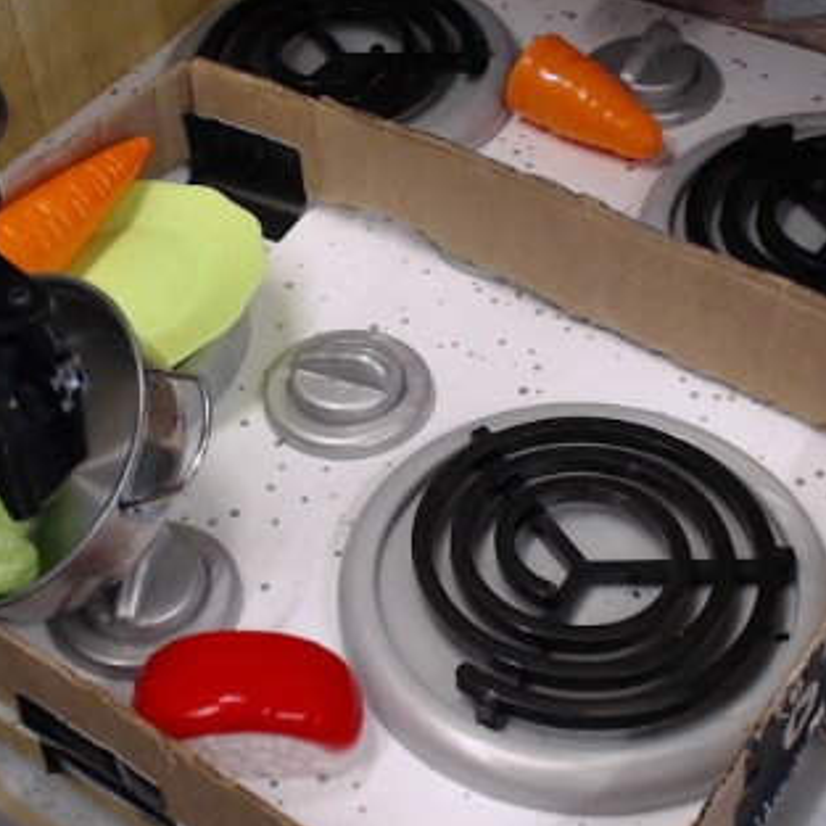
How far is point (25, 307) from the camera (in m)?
0.351
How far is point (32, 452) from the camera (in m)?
0.390
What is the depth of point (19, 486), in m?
0.383
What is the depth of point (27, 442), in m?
0.373
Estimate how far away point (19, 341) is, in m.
0.363
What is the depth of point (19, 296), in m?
0.354
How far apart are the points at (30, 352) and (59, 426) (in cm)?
4.2
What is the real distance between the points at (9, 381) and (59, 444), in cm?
3.9
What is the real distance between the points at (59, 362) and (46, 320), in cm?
1.2
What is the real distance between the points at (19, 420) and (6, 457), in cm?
1.1
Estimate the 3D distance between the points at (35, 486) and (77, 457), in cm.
2.3
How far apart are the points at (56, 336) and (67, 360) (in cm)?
1.2
